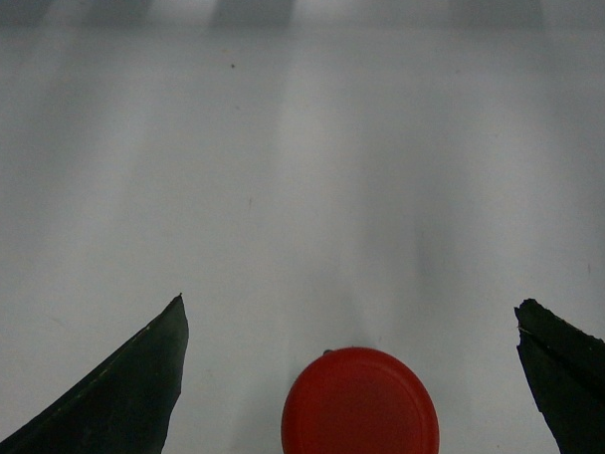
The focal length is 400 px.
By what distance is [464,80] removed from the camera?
231 mm

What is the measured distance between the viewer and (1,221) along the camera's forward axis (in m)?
0.218

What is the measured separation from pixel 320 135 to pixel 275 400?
0.136 meters

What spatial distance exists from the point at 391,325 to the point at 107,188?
0.164 m

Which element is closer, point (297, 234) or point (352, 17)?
point (297, 234)

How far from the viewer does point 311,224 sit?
0.652 feet

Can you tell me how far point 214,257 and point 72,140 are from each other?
11.9 cm

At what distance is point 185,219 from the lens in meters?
0.207

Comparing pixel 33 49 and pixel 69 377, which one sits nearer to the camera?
pixel 69 377

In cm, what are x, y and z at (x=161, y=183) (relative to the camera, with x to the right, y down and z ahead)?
(-7.5, -2.3, 21.9)

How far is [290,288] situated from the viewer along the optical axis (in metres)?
0.186

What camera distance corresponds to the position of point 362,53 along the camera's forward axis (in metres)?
0.246

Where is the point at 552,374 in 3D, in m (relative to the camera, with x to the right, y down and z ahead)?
(0.054, 0.032, 0.085)

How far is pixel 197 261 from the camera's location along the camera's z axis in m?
0.196

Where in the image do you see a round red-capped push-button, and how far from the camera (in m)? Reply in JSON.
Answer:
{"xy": [359, 409], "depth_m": 0.097}

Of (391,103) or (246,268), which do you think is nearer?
(246,268)

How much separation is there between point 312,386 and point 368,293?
0.087 m

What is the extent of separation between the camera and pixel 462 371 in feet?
0.532
